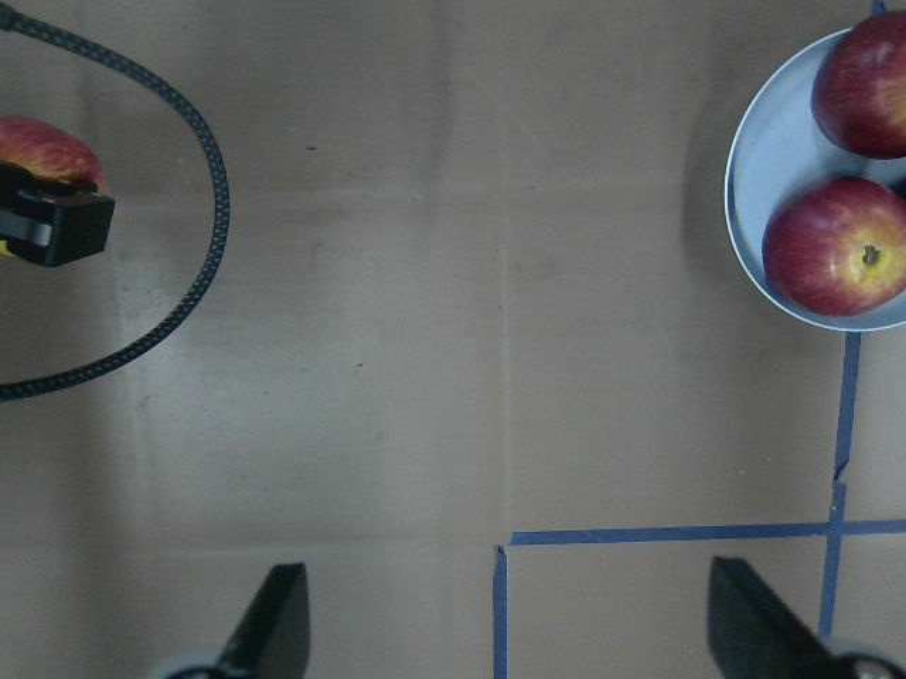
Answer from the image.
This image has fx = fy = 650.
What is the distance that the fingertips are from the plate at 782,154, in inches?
I'd put it at 13.9 inches.
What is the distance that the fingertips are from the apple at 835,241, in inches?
I'd put it at 11.7 inches.
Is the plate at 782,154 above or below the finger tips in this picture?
In the picture, the plate at 782,154 is above the finger tips.
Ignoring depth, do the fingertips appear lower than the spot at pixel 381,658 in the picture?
No.
